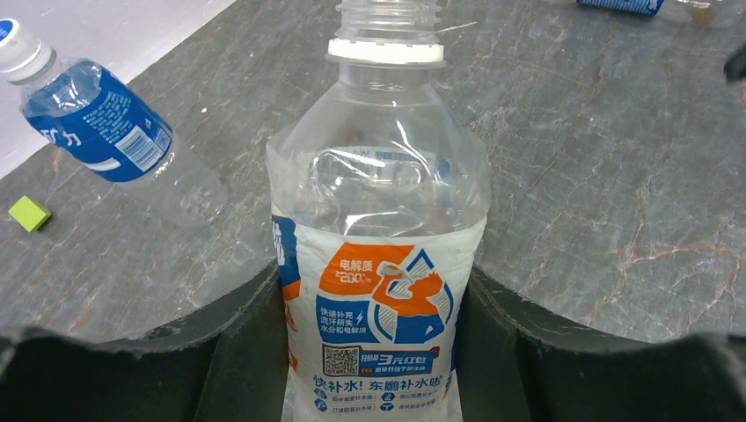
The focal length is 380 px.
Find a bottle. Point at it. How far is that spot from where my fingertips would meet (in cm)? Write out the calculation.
Where the fingertips would meet: pixel (373, 259), depth ~ 14.9 cm
Bottle: pixel (81, 107), depth ~ 24.6 cm
Ahead = object depth - fingertip depth = 24.6 - 14.9 = 9.7 cm
Right of the fingertips ~ -19.3 cm
Down from the fingertips ~ -8.7 cm
Straight-line distance = sqrt(ahead**2 + right**2 + down**2) = sqrt(9.7**2 + (-19.3)**2 + (-8.7)**2) = 23.3 cm
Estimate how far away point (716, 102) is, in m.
0.332
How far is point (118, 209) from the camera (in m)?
0.423
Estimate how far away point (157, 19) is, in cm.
53.3
